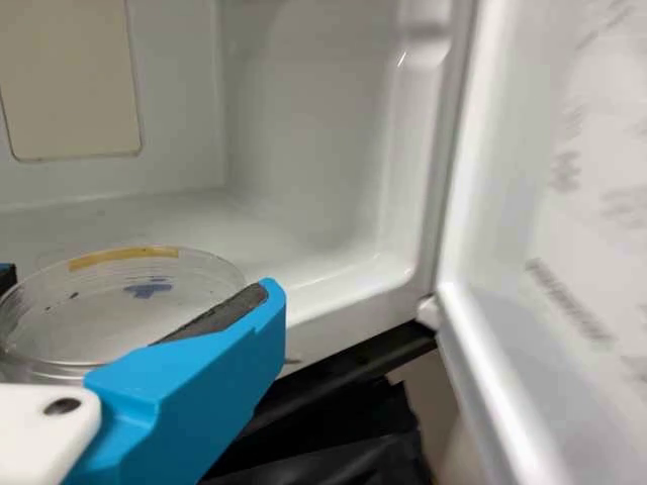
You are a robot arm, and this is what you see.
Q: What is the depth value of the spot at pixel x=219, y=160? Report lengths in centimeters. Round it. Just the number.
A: 43
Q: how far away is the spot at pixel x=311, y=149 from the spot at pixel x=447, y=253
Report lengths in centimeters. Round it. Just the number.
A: 13
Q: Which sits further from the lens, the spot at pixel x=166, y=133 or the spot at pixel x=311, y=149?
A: spot at pixel x=166, y=133
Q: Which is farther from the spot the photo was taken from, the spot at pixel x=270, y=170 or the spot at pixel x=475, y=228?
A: spot at pixel x=270, y=170
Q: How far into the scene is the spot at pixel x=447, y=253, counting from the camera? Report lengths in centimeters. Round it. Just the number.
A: 28
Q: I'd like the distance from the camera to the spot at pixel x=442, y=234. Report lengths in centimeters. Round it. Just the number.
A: 29
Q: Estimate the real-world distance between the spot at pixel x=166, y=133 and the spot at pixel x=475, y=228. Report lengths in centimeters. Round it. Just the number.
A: 28
